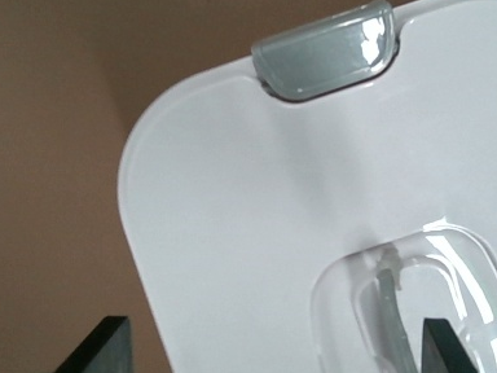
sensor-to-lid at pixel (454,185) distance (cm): 23
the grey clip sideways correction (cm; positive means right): 2
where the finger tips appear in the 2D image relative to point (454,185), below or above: below
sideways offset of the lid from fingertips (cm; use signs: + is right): 8
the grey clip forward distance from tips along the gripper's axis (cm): 7
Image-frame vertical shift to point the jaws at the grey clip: up
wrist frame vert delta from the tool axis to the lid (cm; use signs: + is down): -4
